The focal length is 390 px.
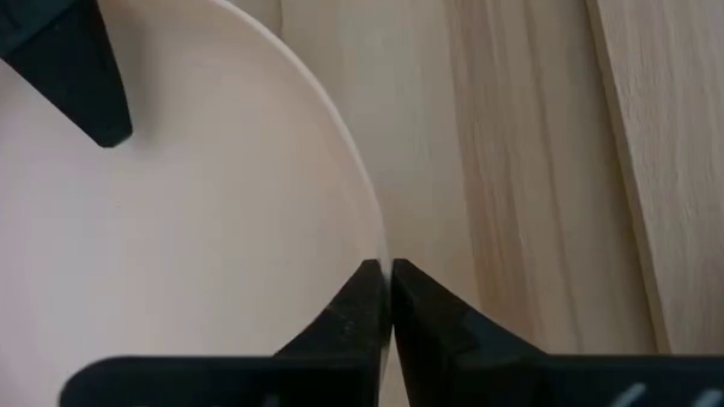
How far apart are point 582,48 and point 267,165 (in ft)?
0.718

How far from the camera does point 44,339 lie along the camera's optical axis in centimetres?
15.0

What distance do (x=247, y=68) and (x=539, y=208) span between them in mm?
187

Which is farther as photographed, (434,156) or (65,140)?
(434,156)

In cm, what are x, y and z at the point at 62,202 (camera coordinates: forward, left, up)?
(14.7, 11.5, 0.0)

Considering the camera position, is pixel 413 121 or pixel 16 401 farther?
pixel 413 121

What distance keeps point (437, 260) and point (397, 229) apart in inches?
1.23

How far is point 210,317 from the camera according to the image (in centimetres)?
14.4

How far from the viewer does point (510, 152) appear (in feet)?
0.797

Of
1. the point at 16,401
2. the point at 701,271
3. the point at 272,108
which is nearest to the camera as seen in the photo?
the point at 272,108

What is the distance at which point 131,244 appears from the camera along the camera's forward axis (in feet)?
0.485

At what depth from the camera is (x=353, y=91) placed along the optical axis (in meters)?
0.271

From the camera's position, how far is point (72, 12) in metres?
0.115

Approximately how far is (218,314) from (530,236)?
180mm

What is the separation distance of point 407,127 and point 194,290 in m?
0.169

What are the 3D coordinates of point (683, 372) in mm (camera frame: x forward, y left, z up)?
(35, -29, -15)

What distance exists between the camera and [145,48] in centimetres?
12.5

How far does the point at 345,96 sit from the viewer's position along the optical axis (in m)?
0.272

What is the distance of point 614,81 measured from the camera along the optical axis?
19.6cm

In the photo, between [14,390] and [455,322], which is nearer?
[455,322]

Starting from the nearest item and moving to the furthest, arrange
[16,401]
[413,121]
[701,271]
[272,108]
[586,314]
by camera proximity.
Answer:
[272,108], [16,401], [701,271], [586,314], [413,121]

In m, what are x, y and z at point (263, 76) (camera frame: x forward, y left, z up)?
(0.122, 0.031, 0.040)
